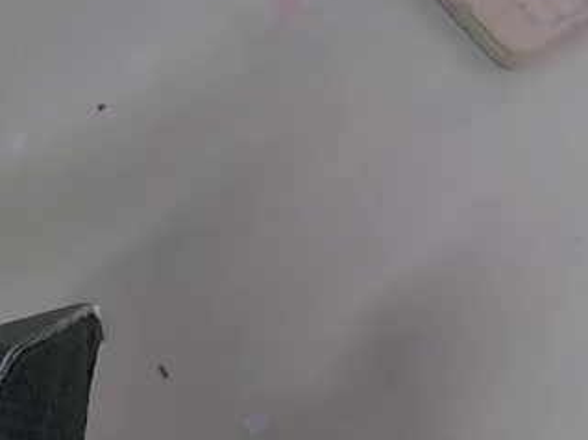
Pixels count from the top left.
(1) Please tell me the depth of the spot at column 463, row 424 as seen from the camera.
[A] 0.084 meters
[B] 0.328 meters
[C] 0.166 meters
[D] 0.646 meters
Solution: C
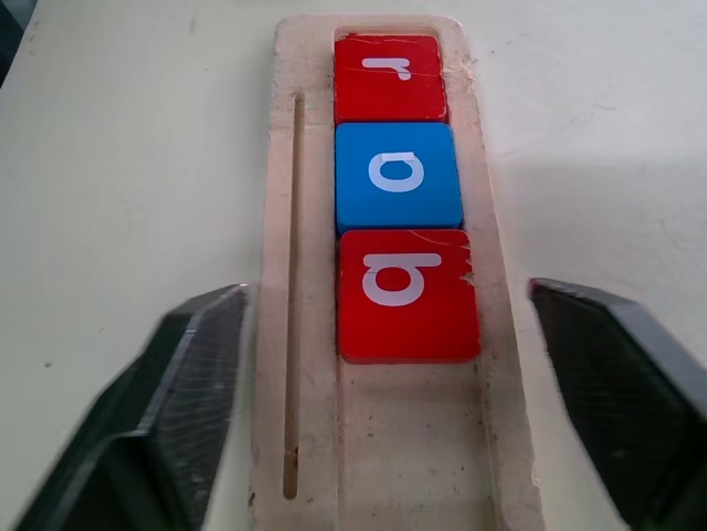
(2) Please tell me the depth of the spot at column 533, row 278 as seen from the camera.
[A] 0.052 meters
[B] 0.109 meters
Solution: B
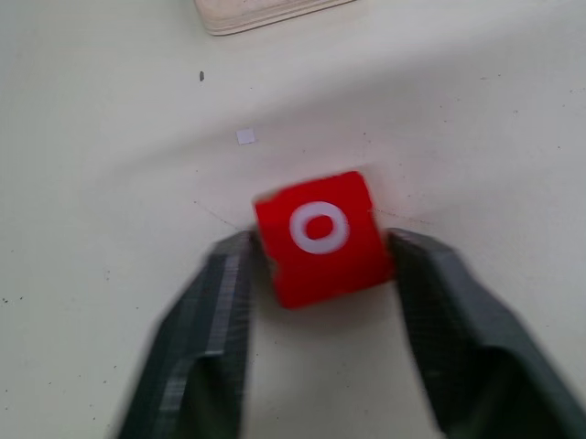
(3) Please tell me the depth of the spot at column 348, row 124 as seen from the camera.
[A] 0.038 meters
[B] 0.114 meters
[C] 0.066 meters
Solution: B
